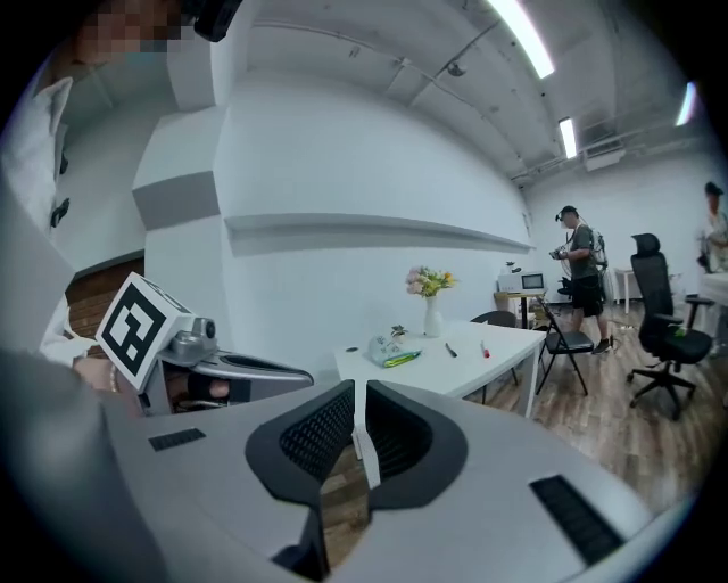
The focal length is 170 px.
**Question:** Need to know if the pouch at column 394, row 349 is further from the camera than the point at column 255, row 394. Answer yes or no.
**Answer:** yes

**Question:** How far from the camera would you say the point at column 405, row 244 is? Tell me briefly.
**Answer:** Depth: 1249 millimetres.

**Question:** depth of the point at column 398, row 139
Tell me briefly.
**Answer:** The depth is 1140 millimetres.

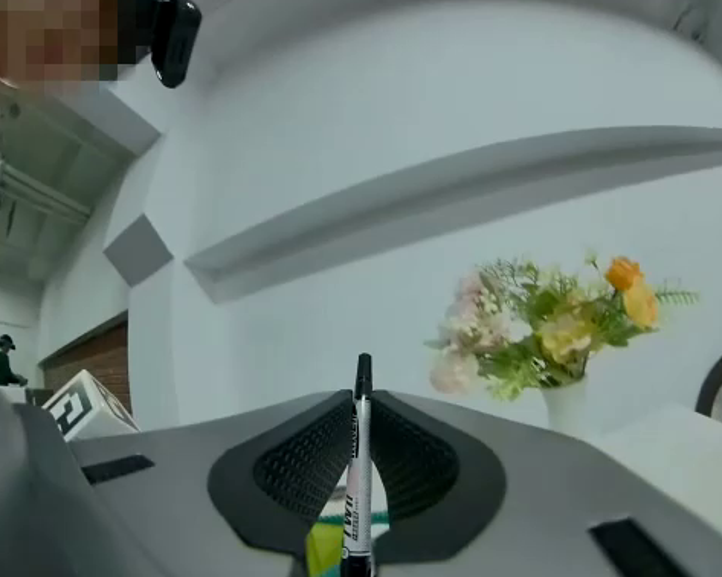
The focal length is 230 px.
**Question:** Need to know if the point at column 533, row 338 is further from the camera than the point at column 512, row 223. Answer yes or no.
**Answer:** no

**Question:** How far from the camera would you say the point at column 364, row 66 is? Tell me briefly.
**Answer:** Depth: 709 millimetres.

**Question:** depth of the point at column 515, row 215
Tell me briefly.
**Answer:** The depth is 597 millimetres.

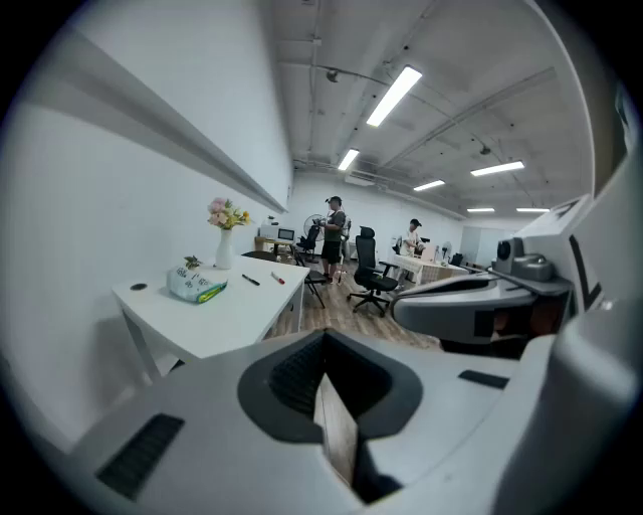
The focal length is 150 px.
**Question:** Need to know if the point at column 264, row 196 is further from the camera than the point at column 402, row 142. Answer yes or no.
**Answer:** no

**Question:** How far from the camera would you say the pouch at column 196, row 285 is? Tell me briefly.
**Answer:** Depth: 408 millimetres.

**Question:** depth of the point at column 307, row 118
Tell me briefly.
**Answer:** The depth is 2252 millimetres.

